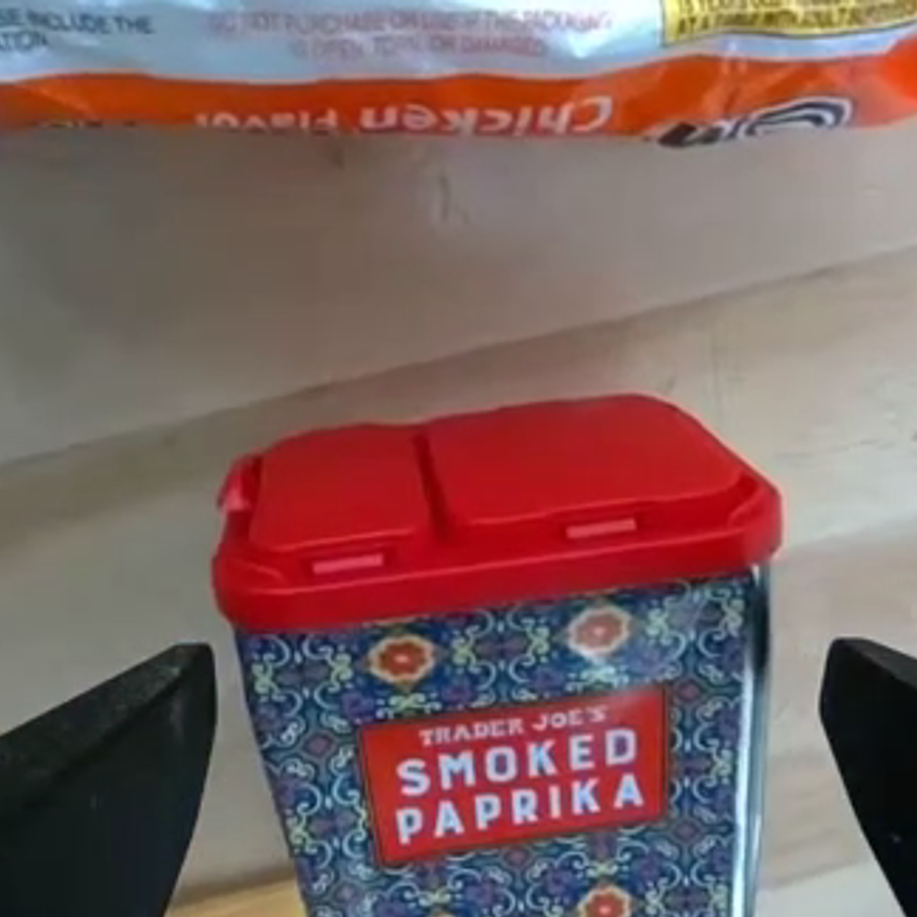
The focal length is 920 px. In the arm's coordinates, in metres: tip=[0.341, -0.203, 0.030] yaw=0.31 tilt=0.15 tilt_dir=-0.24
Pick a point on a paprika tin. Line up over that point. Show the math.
Paprika tin: at (491, 706)
Spot straight below the gripper: (522, 677)
Offset right in the picture: about -0.004 m
Offset up in the picture: about -0.003 m
Picture right, in the arm's axes = (cos(yaw), sin(yaw)) = (cos(0.31), sin(0.31)) = (0.952, 0.305)
Picture up, in the arm's axes = (-sin(yaw), cos(yaw)) = (-0.305, 0.952)
Move = offset right * picture right + offset up * picture up = -0.004 * (0.952, 0.305) + (-0.003) * (-0.305, 0.952) = (-0.003, -0.004) m
New position = tip + move = (0.341, -0.203) + (-0.003, -0.004) = (0.338, -0.207) m
Length of the move = sqrt((-0.003)^2 + (-0.004)^2) = 0.005 m
Lined up before moving (within 0.02 m)? 0.005 < 0.02, so yes
